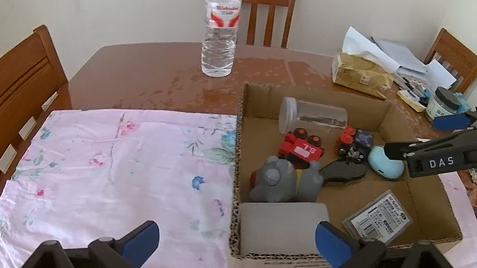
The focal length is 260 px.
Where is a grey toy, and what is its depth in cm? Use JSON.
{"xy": [275, 182], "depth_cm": 24.5}
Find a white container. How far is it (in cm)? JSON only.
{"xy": [318, 117], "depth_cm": 33.3}
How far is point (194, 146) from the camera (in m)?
0.35
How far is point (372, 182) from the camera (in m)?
0.31
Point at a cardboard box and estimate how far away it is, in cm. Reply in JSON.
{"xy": [423, 196], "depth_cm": 27.0}
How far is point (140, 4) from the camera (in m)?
1.00
